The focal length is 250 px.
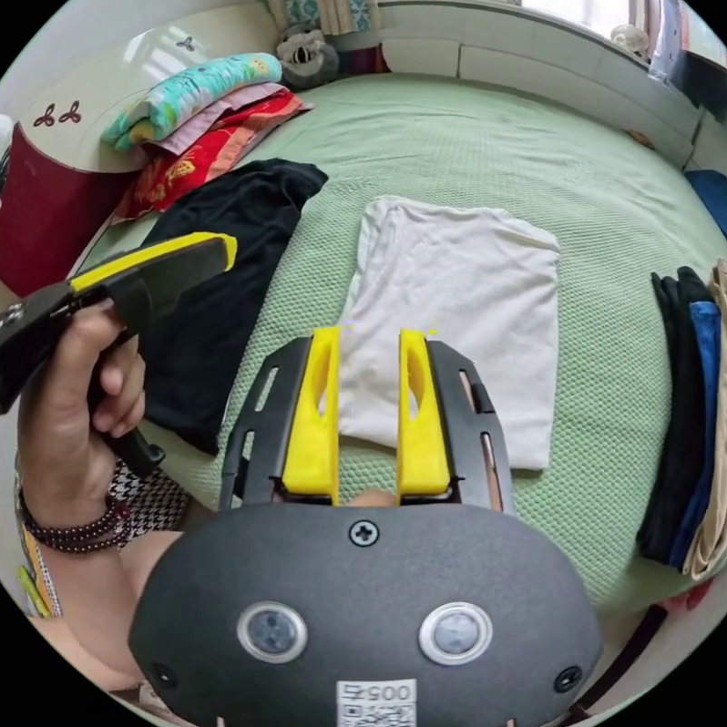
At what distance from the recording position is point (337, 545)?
0.046 metres

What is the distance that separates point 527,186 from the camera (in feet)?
1.151

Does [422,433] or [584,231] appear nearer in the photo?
[422,433]

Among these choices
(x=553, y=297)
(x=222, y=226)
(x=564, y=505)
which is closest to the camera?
(x=564, y=505)

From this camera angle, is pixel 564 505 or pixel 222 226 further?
pixel 222 226

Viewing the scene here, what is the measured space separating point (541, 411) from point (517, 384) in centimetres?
4.2

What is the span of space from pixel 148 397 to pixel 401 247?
41.2cm

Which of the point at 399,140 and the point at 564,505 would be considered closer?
the point at 564,505

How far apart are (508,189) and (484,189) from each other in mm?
52

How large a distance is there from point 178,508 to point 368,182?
1.154m

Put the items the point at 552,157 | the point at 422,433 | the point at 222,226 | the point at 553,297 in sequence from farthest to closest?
the point at 552,157
the point at 222,226
the point at 553,297
the point at 422,433

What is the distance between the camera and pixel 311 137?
540 millimetres

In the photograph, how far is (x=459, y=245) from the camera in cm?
30.5

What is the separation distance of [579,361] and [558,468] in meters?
0.133

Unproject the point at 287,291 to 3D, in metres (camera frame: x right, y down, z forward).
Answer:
(-0.105, -0.098, 0.331)

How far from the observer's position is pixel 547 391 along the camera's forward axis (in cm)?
24.3

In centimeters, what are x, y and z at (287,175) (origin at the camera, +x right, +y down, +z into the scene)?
(-11.8, -27.9, 30.9)

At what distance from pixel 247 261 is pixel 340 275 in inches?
5.10

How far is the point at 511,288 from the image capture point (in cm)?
27.5

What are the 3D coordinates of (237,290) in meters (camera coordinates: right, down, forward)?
(-0.166, -0.093, 0.302)

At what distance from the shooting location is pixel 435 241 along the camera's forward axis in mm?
312

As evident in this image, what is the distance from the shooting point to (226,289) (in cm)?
30.1

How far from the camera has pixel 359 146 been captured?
0.469 m
